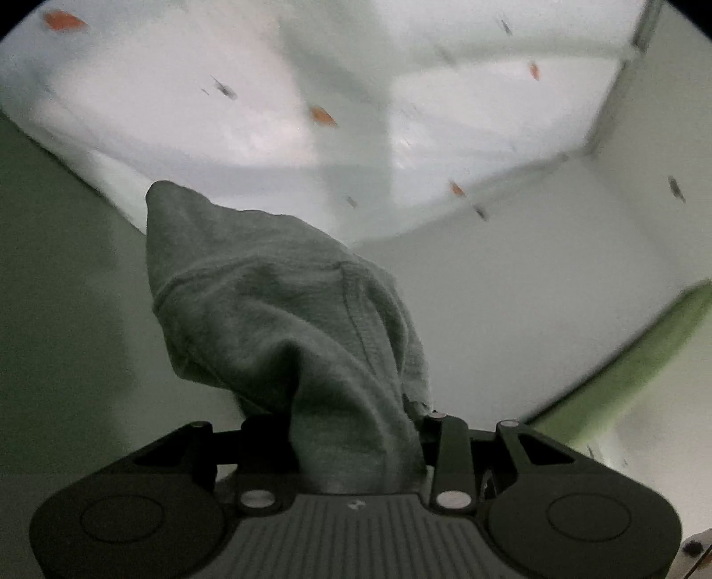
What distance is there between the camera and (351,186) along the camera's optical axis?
30.90 inches

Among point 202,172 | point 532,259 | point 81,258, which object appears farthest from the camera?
point 532,259

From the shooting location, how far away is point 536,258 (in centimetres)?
98.1

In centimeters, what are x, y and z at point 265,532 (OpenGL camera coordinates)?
(-1.7, -3.8, -5.0)

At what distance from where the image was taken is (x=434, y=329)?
3.158 feet

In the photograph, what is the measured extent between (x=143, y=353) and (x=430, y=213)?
0.92 m

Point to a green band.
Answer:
(632,370)

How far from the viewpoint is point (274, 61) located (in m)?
0.40

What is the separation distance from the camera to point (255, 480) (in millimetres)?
66

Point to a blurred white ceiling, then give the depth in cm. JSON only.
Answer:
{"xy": [249, 134], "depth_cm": 52.1}

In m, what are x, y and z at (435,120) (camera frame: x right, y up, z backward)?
(0.187, 0.482, -0.661)

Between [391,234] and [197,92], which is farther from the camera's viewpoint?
[391,234]

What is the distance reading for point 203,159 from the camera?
52.4 centimetres

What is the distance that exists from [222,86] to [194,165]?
0.18 metres

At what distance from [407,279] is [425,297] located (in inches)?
3.08

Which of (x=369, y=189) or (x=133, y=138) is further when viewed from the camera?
(x=369, y=189)

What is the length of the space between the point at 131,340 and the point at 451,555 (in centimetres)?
52.1

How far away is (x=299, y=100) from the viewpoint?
0.50m

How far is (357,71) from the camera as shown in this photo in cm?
47.5
